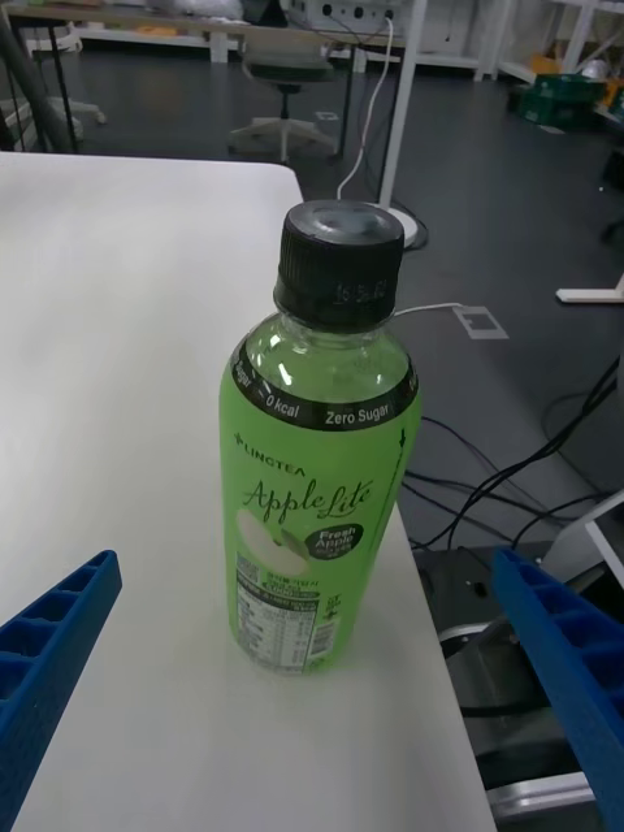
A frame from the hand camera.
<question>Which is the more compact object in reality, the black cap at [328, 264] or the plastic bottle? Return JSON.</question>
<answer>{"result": "black cap"}</answer>
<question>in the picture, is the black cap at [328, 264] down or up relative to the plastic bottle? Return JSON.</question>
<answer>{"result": "up"}</answer>
